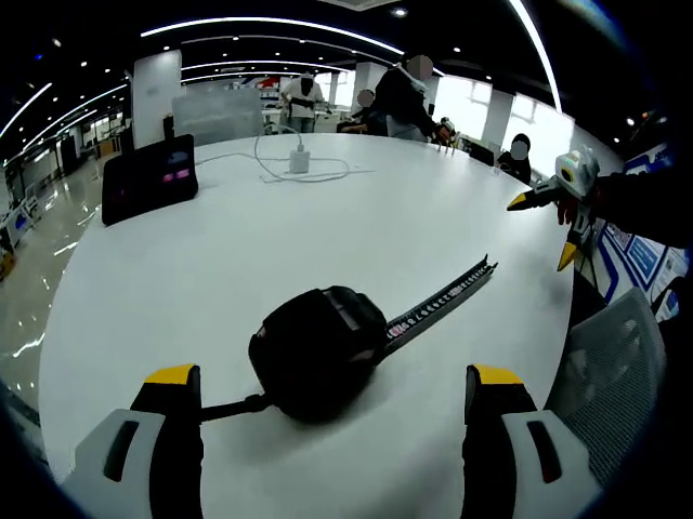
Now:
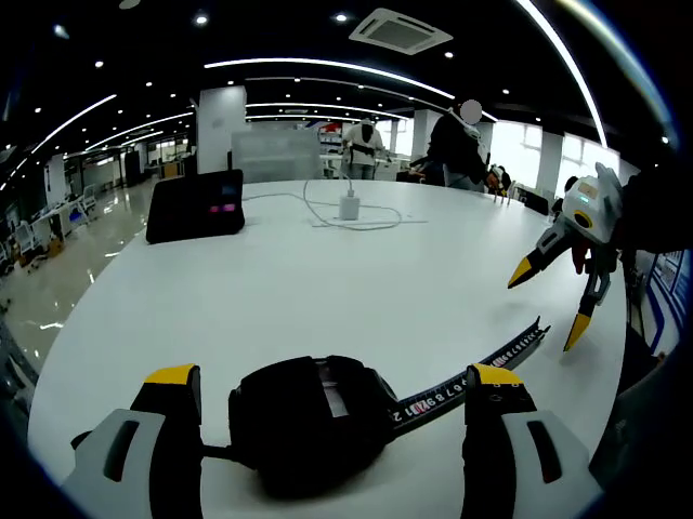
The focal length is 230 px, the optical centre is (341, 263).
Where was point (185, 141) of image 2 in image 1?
[119, 114]
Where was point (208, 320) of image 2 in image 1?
[188, 287]
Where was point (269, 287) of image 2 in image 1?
[237, 244]
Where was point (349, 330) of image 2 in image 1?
[320, 273]
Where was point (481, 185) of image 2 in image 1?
[429, 137]
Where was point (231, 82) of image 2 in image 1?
[166, 48]
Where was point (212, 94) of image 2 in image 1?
[147, 62]
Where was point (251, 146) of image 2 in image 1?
[191, 109]
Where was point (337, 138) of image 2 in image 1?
[274, 93]
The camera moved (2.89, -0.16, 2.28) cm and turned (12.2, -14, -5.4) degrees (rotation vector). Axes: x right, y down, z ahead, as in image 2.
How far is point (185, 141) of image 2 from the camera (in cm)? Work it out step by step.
Match in image 1: (119, 114)
Lens distortion: too large to triangulate
Depth: about 419.0 cm
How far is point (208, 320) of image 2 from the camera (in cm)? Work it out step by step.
Match in image 1: (188, 287)
Lens distortion: too large to triangulate
Depth: about 22.2 cm
